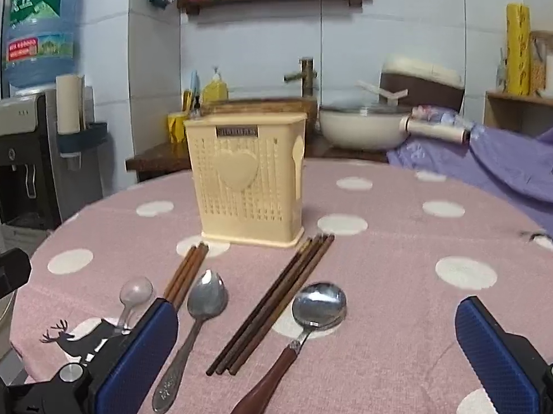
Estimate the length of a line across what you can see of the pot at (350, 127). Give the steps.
Physical span ≈ 11.9 cm
Edges: (393, 106), (394, 148)
Span in the image = sqrt((394 - 393)^2 + (148 - 106)^2) = 42 px
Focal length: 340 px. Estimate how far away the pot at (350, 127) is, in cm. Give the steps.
Depth = focal length * physical span / span in the image = 340 * 11.9 / 42 = 96.3 cm
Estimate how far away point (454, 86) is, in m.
1.072
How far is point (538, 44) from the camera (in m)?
0.995
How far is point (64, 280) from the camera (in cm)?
32.2
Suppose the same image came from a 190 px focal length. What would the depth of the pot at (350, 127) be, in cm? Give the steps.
Depth = focal length * physical span / span in the image = 190 * 11.9 / 42 = 53.8 cm
